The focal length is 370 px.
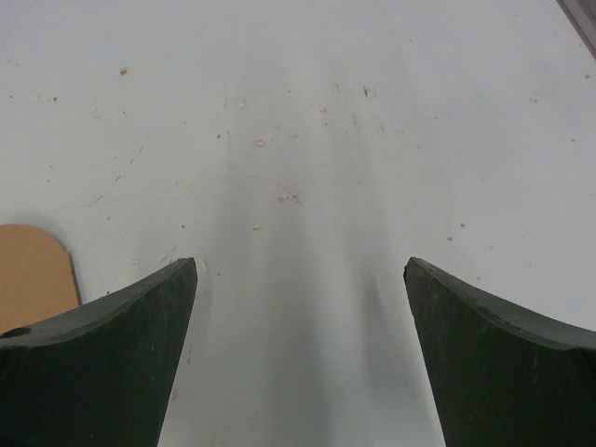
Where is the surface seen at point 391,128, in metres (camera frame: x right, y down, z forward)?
(0.063, -0.068, 0.255)

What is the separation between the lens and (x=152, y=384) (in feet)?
0.35

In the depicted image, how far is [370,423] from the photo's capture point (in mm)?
174

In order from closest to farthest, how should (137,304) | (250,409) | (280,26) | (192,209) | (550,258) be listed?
(137,304) < (250,409) < (550,258) < (192,209) < (280,26)

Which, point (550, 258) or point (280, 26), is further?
point (280, 26)

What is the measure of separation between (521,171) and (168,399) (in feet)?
0.77

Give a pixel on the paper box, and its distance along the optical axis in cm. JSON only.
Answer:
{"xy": [33, 275], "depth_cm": 22.4}

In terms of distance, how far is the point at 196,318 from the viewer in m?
0.20

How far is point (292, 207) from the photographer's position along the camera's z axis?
0.765 feet

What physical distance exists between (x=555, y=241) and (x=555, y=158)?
0.06m

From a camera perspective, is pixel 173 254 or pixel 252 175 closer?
pixel 173 254

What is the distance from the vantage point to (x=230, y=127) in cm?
26.9

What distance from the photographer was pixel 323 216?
0.23 m

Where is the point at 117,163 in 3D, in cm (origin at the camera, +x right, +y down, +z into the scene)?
(-13.4, -4.5, 26.2)

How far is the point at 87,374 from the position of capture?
0.249 feet

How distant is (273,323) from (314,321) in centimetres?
2.3

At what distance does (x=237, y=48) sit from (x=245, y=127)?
0.09 meters

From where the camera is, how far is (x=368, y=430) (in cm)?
17.3
